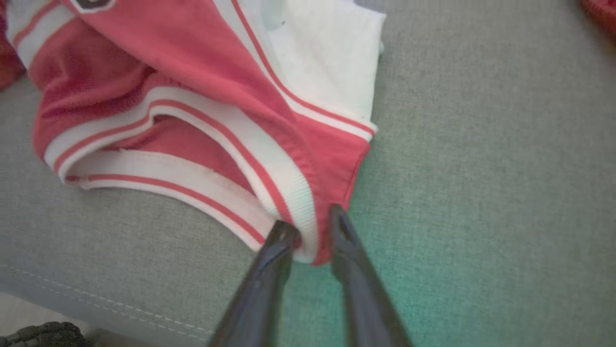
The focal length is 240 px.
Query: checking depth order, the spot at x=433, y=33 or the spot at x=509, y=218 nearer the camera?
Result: The spot at x=509, y=218.
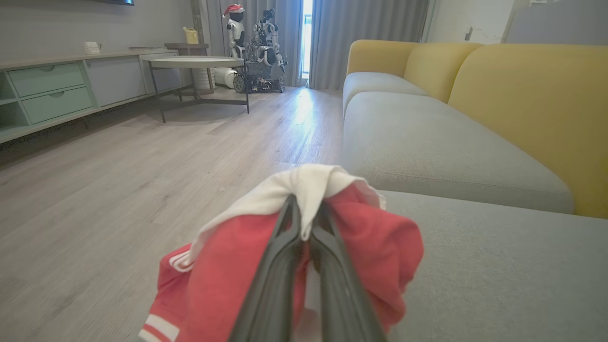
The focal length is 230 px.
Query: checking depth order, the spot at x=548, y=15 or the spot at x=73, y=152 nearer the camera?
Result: The spot at x=548, y=15.
